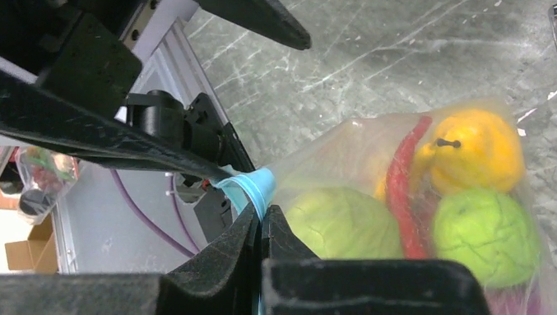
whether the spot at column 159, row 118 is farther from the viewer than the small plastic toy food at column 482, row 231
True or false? True
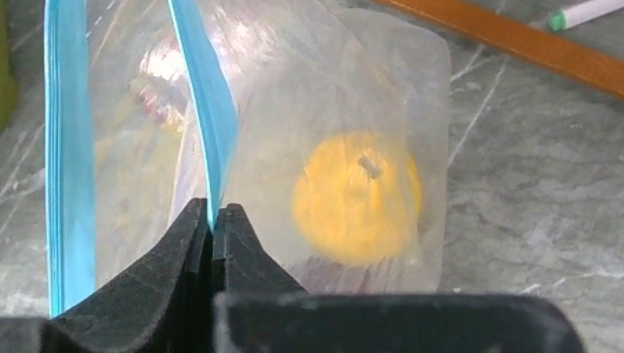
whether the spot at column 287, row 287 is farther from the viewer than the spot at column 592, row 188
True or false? False
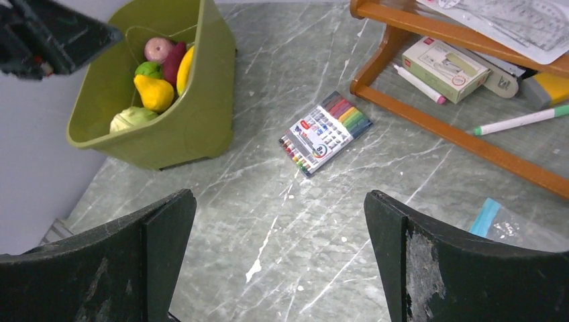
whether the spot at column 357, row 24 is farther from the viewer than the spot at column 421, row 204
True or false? True
